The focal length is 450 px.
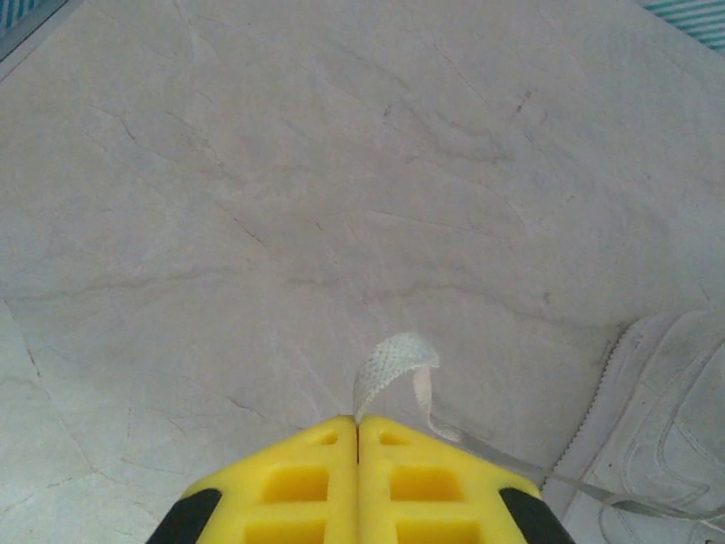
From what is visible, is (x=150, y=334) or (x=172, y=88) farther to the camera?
(x=172, y=88)

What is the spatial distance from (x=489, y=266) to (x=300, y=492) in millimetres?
269

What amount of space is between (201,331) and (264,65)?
198mm

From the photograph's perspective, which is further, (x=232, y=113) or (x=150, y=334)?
(x=232, y=113)

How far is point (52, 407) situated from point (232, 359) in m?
0.098

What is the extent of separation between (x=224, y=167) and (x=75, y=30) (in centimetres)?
14.2

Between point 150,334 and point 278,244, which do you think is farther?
point 278,244

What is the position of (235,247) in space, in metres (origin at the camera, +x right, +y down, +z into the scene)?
(-0.077, -0.017, 0.285)

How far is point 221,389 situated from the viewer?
0.261 meters

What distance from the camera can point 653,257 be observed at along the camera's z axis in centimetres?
35.0

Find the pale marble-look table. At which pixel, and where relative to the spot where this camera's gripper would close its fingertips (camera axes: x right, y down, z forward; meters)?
(283,170), offset (-0.050, -0.106, 0.213)

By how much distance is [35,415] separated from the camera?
0.782 feet

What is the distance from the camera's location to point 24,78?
0.286 metres

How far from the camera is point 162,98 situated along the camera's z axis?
30.2 cm

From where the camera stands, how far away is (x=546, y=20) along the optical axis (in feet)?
1.299

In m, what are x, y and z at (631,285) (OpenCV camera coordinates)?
(0.212, 0.009, 0.339)

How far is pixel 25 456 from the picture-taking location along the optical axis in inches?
9.16

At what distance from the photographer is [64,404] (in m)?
0.242
